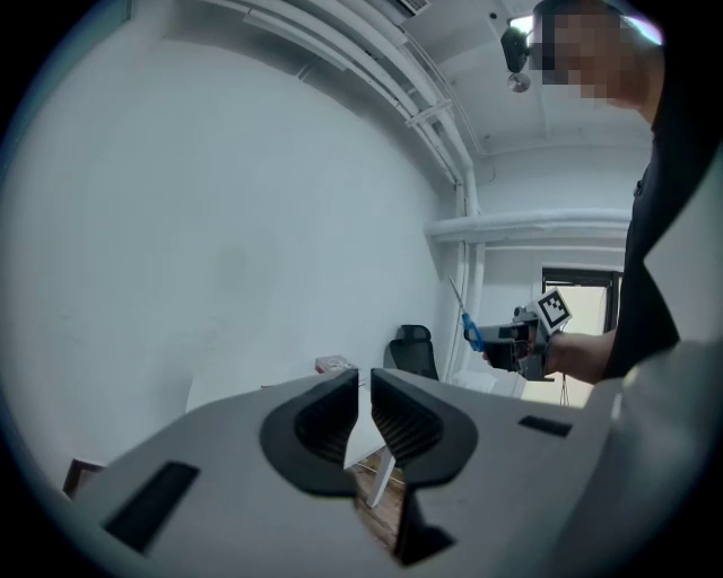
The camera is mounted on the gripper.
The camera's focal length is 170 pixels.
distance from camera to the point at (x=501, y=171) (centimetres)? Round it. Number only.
136

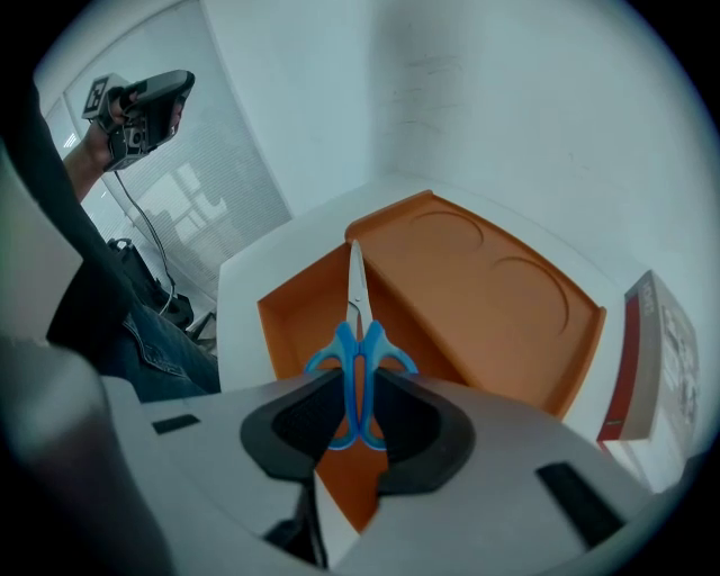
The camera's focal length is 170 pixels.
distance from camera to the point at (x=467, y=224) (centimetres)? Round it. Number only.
17

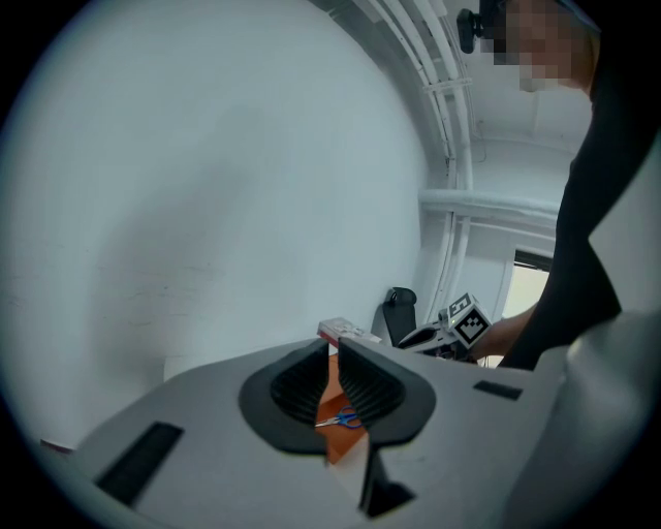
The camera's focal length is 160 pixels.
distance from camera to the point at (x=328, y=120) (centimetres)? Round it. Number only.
53

